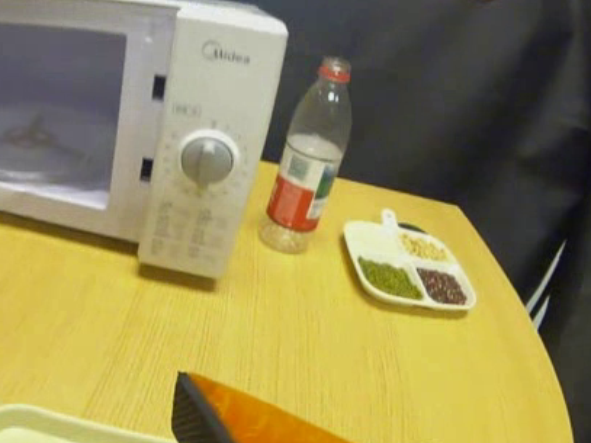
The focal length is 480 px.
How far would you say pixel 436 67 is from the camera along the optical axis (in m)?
0.781

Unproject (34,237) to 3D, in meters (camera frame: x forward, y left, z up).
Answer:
(0.383, 0.242, -0.019)

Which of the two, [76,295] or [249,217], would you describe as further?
[249,217]

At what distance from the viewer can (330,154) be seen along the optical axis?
45.5cm

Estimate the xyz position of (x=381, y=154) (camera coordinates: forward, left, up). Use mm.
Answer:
(845, -165, 129)

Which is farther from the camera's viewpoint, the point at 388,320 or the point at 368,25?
the point at 368,25

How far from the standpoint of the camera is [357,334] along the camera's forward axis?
423mm

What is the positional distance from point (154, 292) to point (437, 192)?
67.1 centimetres

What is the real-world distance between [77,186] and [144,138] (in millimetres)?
99

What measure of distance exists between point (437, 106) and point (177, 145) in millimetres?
625

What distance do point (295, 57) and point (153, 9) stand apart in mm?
478

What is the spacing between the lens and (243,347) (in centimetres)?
36.3

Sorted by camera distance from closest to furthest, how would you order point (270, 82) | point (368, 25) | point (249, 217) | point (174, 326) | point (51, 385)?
point (51, 385), point (270, 82), point (174, 326), point (249, 217), point (368, 25)

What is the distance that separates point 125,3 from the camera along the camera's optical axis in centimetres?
29.0

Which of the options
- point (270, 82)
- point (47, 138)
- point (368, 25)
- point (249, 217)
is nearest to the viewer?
point (270, 82)

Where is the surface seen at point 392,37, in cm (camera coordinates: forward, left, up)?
(74.8, -20.2, 33.6)

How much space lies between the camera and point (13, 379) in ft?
0.824

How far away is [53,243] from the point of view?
38.6 centimetres

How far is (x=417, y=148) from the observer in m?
0.847

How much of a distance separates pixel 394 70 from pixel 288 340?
22.95 inches

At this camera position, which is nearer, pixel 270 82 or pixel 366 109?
pixel 270 82

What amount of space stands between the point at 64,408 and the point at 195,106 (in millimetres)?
251

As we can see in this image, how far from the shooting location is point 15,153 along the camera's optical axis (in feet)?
1.322
